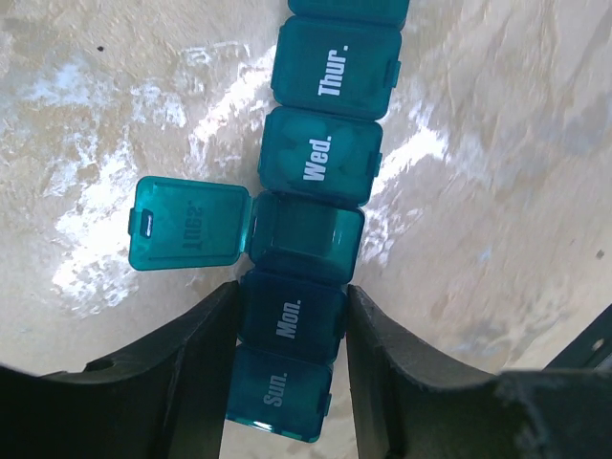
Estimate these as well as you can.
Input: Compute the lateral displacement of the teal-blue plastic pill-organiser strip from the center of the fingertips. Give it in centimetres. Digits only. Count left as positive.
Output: -1.1
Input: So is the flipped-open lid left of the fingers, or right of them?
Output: left
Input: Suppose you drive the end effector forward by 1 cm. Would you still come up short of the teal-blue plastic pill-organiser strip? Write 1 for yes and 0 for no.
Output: 1
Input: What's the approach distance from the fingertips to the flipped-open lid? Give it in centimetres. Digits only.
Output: 0.6
